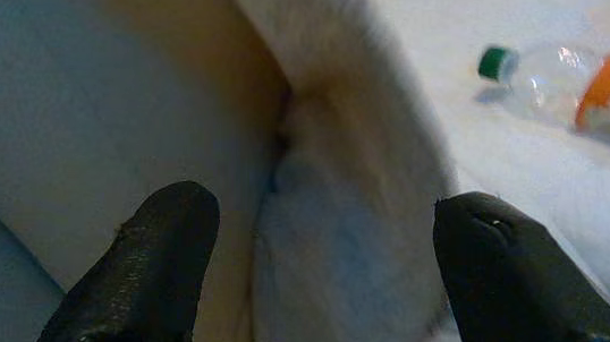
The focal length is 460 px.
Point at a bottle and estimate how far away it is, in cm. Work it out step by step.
Position in the image: (575, 95)
Edges: (559, 125), (574, 45)
Span in the image = sqrt((574 - 559)^2 + (125 - 45)^2) = 81 px
Real span ≈ 6.9 cm
Distance = focal length * real span / span in the image = 460 * 6.9 / 81 = 39.2 cm
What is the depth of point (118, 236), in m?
0.077
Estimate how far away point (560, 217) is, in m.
0.328
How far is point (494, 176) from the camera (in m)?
0.354
